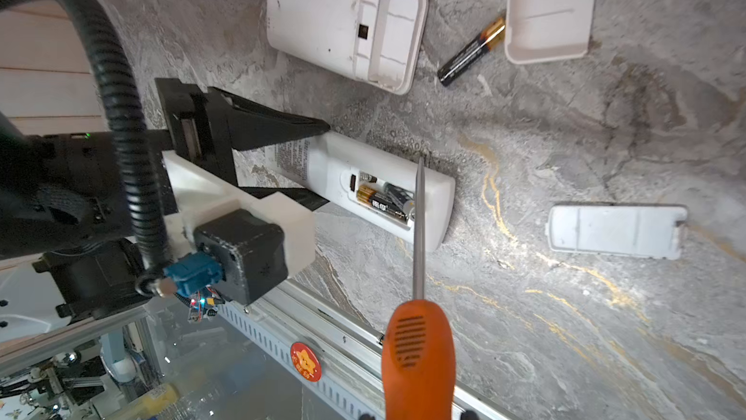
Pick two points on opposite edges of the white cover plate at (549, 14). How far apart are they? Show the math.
True size ≈ 4.0 cm
Opposite edges: (506, 15), (593, 15)
Size in the image = 593 - 506 = 87 px
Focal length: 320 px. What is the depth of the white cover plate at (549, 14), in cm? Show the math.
Depth = focal length · true size / size in the image = 320 · 4.0 / 87 = 14.7 cm
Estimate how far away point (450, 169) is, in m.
0.211
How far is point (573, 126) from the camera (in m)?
0.165
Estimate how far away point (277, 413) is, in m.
0.476
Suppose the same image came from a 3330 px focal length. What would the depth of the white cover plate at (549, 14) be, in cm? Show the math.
Depth = focal length · true size / size in the image = 3330 · 4.0 / 87 = 153.1 cm
